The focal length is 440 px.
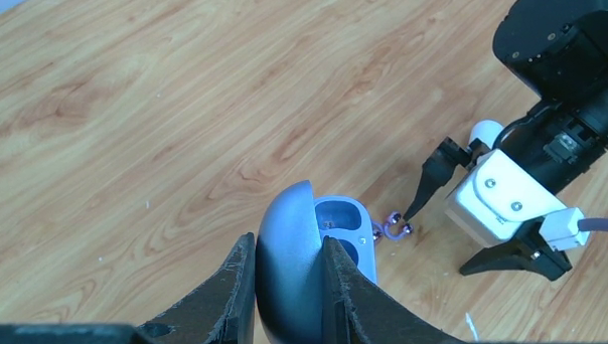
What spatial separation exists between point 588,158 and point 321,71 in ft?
0.950

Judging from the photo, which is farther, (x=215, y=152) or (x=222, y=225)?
(x=215, y=152)

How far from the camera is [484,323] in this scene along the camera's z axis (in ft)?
1.309

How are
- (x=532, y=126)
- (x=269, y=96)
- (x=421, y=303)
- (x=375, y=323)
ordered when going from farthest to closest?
(x=269, y=96) → (x=421, y=303) → (x=532, y=126) → (x=375, y=323)

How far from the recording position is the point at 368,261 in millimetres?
155

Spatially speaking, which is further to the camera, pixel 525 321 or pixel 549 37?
pixel 525 321

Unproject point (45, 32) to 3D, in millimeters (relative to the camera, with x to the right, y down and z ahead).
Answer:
(-288, -155, 484)

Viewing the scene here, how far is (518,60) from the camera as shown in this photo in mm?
273

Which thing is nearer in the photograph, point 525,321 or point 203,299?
point 203,299

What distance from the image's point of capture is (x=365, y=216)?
0.536ft

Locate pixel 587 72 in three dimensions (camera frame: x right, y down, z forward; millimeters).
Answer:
(174, -61, 272)

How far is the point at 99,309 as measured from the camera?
362 millimetres

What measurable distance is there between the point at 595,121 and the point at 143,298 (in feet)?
1.223

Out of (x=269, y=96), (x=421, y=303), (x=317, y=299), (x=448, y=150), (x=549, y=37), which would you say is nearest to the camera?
(x=317, y=299)

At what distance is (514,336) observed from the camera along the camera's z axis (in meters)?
0.397

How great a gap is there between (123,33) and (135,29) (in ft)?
0.047

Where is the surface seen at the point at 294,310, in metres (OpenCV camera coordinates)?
(-0.003, 0.040, 0.124)

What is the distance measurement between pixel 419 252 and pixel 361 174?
9.8cm

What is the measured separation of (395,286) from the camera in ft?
1.327

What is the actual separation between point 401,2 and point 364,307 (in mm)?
559

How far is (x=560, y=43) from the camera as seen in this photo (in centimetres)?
25.7

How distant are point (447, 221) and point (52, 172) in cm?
39.1

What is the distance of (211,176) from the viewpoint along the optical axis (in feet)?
1.416
